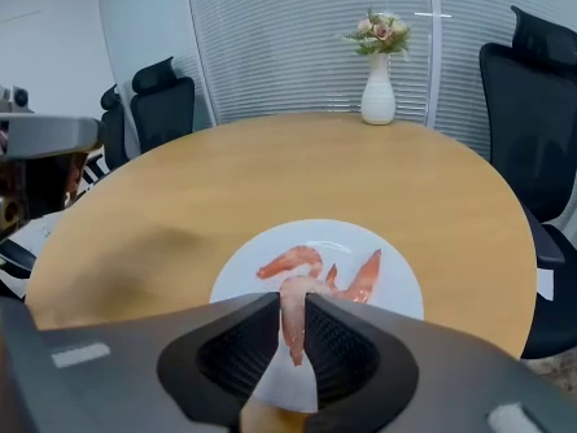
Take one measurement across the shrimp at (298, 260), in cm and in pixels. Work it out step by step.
Physical span ≈ 4.4 cm
Opposite edges: (270, 262), (321, 260)
Apparent span = √((321 − 270)² + (262 − 260)²) = 51 px
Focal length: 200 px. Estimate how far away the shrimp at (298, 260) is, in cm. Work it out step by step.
Distance from the camera = focal length × physical span ÷ apparent span = 200 × 4.4 ÷ 51 = 17.3 cm
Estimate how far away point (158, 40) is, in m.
0.873
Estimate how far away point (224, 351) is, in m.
0.061
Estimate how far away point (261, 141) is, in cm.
50.0
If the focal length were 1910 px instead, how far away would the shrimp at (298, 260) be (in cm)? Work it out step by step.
Distance from the camera = focal length × physical span ÷ apparent span = 1910 × 4.4 ÷ 51 = 164.8 cm
